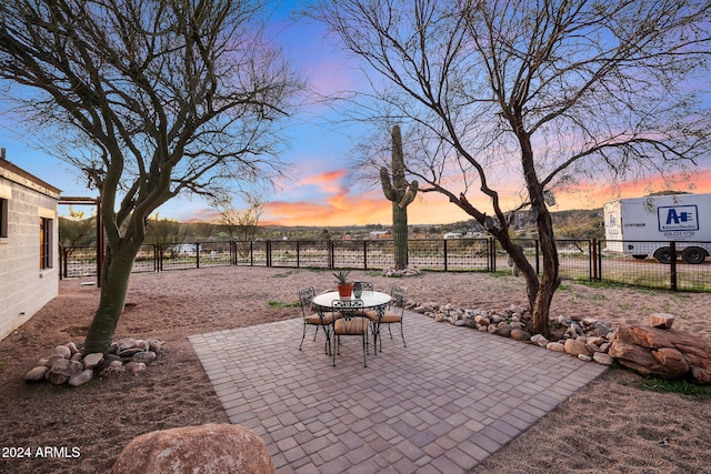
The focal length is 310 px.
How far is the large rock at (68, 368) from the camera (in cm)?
330.1
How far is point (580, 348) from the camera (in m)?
3.857
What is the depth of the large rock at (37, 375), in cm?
324.4
